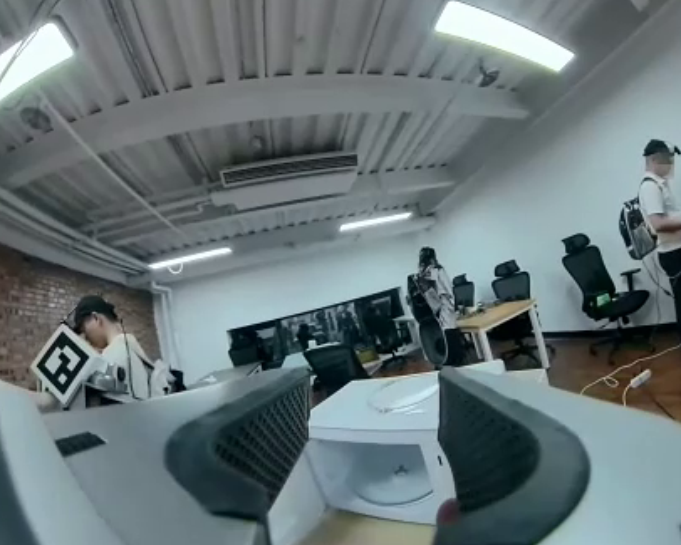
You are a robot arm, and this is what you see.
**How far off is the pale round turntable plate at (388, 482) from the spot at (557, 140)? Round it.**
11 ft

**Need the closer of the pale round turntable plate at (388, 482) and the spot at (170, 250) to the camera.**
The pale round turntable plate at (388, 482)

**What's the depth to the spot at (406, 331)? Round it.**
15 ft

**The spot at (218, 49) — depth? Round it.**
4 ft

**Is it the spot at (530, 186) or the spot at (247, 445) that's closer to the camera?**
The spot at (247, 445)

**Is the spot at (557, 140) less than 3 ft away from where the picture was taken?**
No

**Looking at this photo, what's the depth of the spot at (525, 334)? Round it.**
8 ft

